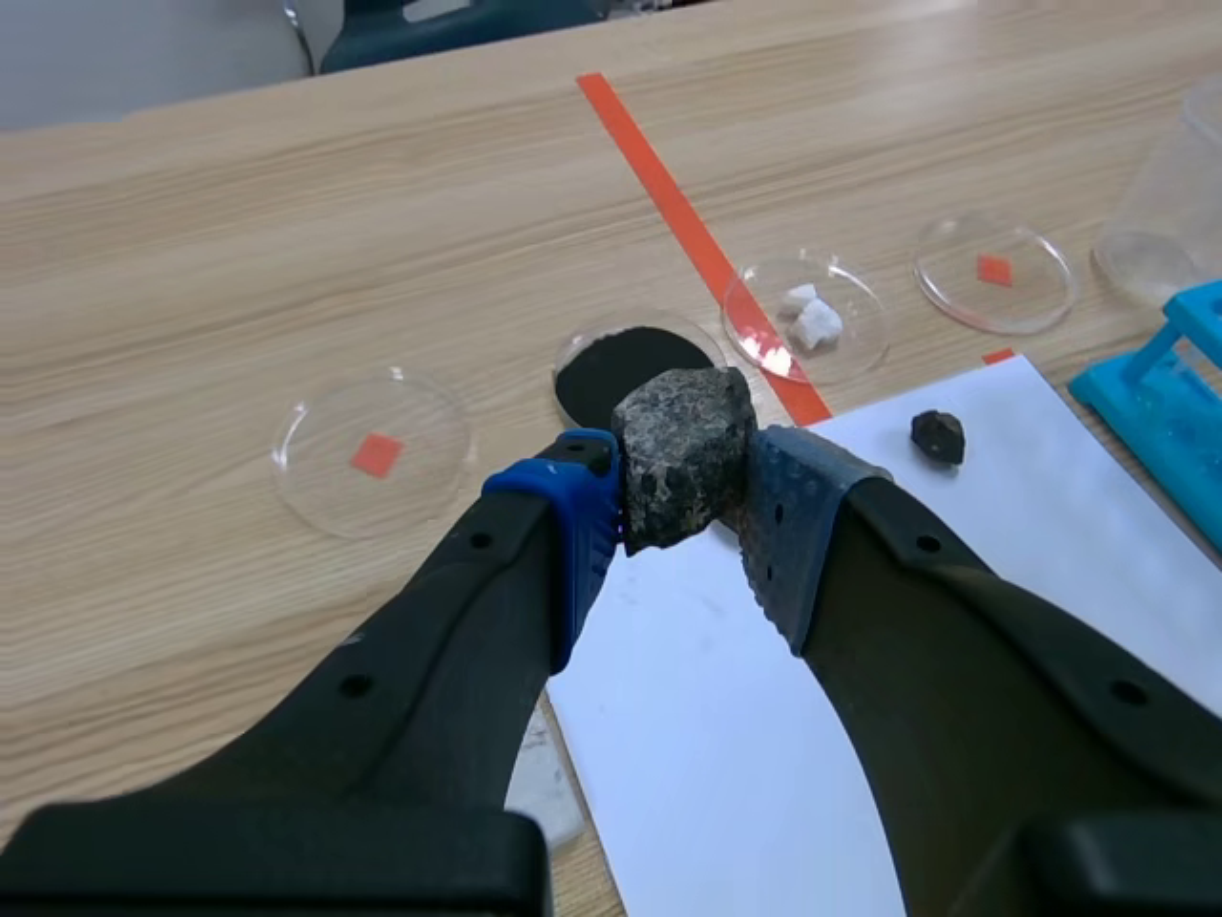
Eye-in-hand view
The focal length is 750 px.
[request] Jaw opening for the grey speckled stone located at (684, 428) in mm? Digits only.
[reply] 23
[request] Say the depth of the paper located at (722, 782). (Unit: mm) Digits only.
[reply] 284
